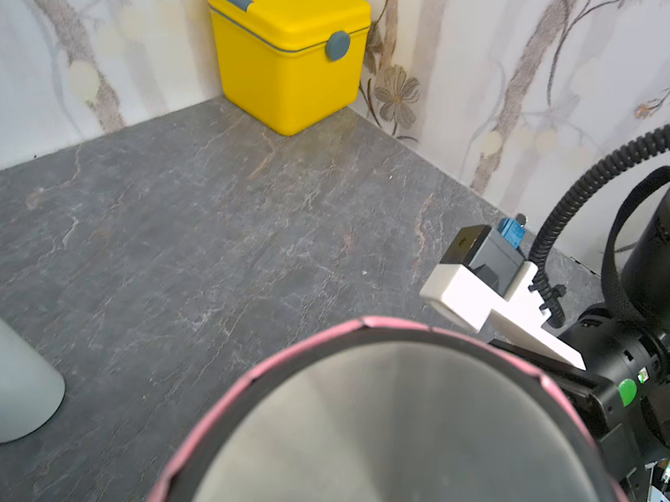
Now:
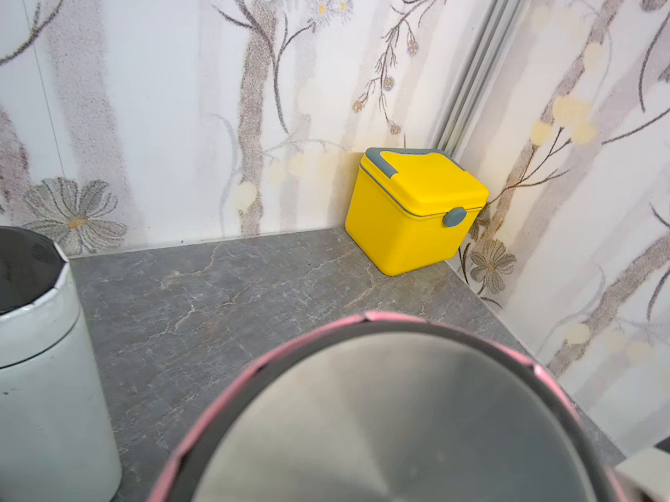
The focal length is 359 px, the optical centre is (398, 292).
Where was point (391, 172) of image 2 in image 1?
[245, 3]
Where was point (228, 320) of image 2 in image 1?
[122, 222]
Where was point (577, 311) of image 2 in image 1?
[486, 120]
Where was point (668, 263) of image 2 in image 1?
[559, 34]
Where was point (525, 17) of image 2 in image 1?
out of view
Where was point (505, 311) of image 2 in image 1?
[421, 143]
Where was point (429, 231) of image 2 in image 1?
[314, 70]
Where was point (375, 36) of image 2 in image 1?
out of view
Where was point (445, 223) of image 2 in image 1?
[330, 55]
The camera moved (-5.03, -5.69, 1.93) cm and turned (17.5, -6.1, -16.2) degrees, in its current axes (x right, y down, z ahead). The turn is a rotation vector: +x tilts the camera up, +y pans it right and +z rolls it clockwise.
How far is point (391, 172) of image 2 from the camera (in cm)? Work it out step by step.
Same point in image 1: (245, 3)
Lens distortion: small, but non-square pixels can throw off triangulation
Depth: about 57.3 cm
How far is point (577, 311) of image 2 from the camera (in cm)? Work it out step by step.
Same point in image 1: (486, 120)
Lens distortion: small, but non-square pixels can throw off triangulation
Depth: about 64.4 cm
